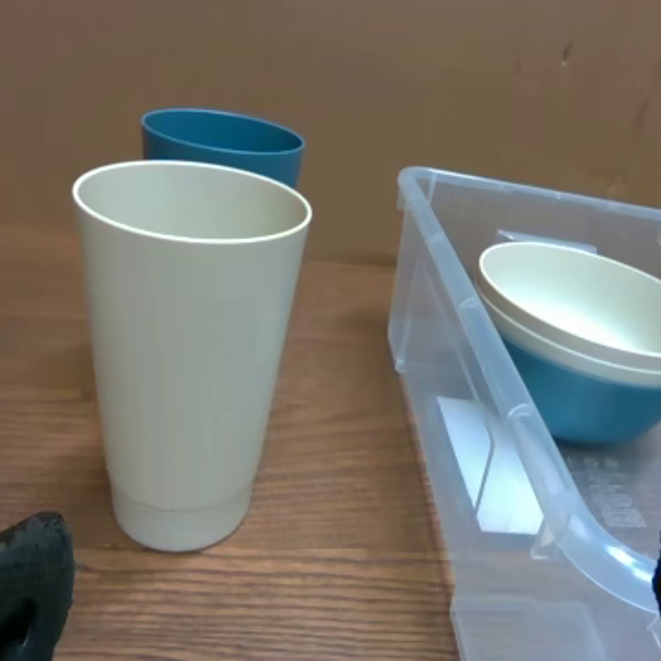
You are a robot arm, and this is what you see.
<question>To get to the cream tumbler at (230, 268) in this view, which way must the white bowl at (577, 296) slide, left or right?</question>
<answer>left</answer>
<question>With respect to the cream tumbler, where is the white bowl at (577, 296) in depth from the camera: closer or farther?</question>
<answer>farther</answer>
